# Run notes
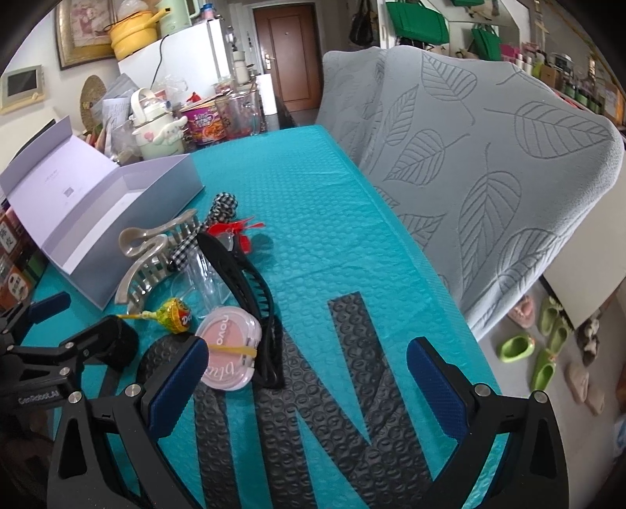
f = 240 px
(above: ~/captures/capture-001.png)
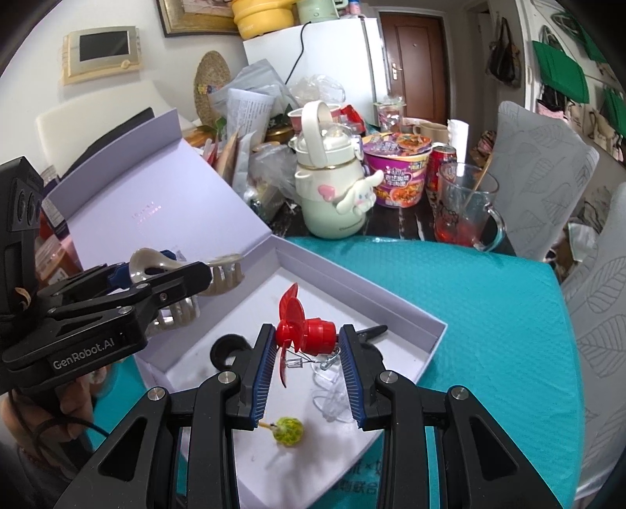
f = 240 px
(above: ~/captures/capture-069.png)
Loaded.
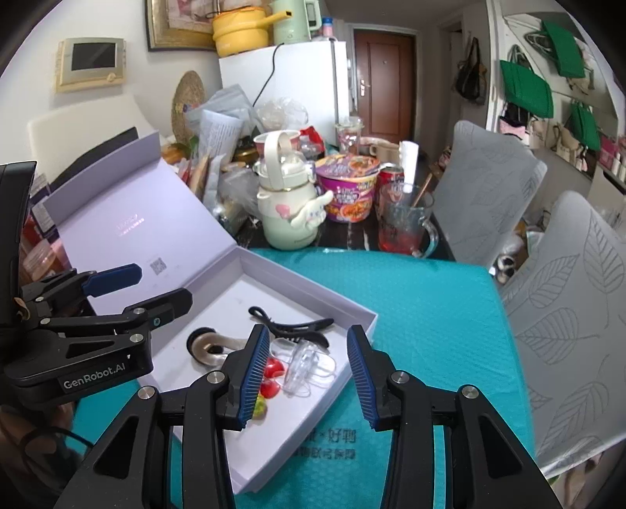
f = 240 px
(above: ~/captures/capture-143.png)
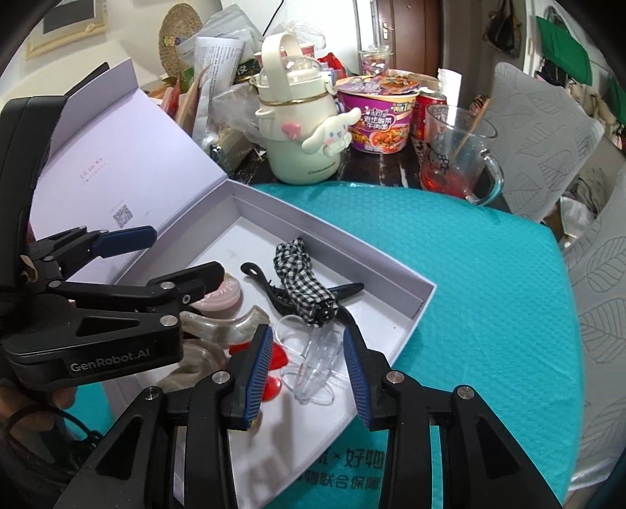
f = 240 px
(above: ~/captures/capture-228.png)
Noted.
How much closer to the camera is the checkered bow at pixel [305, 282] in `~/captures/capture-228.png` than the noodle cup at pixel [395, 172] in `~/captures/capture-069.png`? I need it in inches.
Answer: 6.8 inches
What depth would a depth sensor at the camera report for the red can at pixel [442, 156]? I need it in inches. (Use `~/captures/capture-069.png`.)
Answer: about 14.0 inches
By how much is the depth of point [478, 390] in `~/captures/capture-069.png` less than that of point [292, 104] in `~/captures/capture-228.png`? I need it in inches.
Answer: 1.7 inches
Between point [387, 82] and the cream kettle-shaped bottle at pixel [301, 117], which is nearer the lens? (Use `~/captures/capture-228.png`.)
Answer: the cream kettle-shaped bottle at pixel [301, 117]
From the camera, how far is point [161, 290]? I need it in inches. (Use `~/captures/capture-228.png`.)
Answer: about 3.8 inches
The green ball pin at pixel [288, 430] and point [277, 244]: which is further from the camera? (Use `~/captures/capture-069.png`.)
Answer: point [277, 244]
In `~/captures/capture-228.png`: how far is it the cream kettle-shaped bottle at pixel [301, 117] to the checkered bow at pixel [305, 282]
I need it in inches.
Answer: about 6.9 inches
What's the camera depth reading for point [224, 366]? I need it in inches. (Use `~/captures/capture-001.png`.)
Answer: about 5.2 inches
